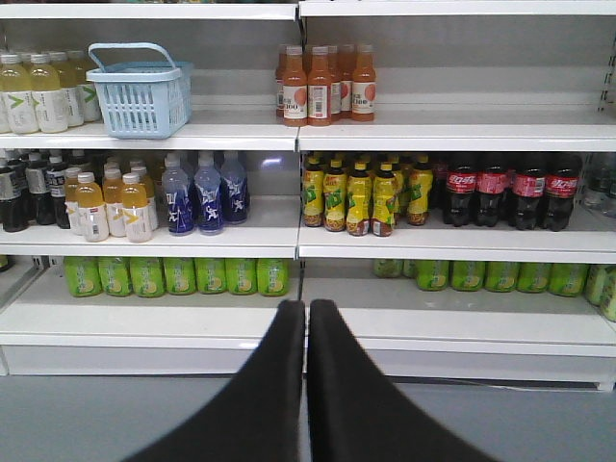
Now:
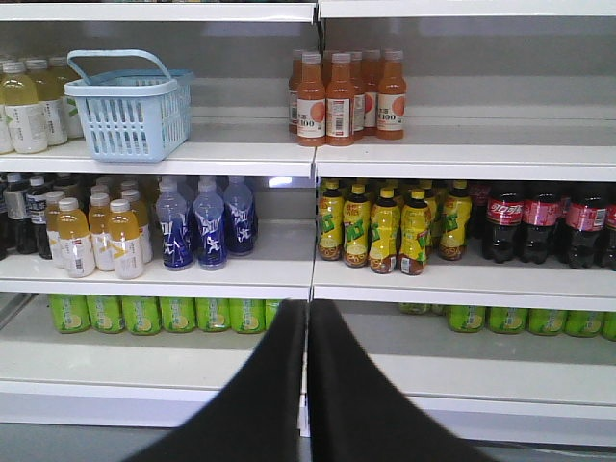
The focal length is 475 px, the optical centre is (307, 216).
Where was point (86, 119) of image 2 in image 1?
[104, 102]
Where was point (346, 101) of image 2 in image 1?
[324, 87]
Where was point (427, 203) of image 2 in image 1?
[395, 175]
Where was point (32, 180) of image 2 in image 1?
[51, 158]
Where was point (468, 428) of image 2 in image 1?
[433, 367]
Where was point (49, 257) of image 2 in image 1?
[67, 226]
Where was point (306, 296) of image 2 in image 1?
[292, 256]
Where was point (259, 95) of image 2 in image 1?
[249, 85]
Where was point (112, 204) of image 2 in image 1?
[124, 177]
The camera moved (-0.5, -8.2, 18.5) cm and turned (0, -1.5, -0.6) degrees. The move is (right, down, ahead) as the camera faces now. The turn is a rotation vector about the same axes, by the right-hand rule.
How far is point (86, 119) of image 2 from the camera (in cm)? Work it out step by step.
Match in image 1: (104, 102)
Lens distortion: small
Without the rotation = (104, 102) rotated by (0, 1.5, 0.6) degrees = (120, 101)
Parallax in x = 120 - 86 = 34 px
Pixels from centre = 120 - 307 = -187 px
Depth = (focal length · move right - pixels from centre · move ahead) / parallax = (475 · (-0.5) - (-187) · 18.5) / 34 = (-237.5 - (-3459.5)) / 34 = 3222 / 34 = 94.8 cm
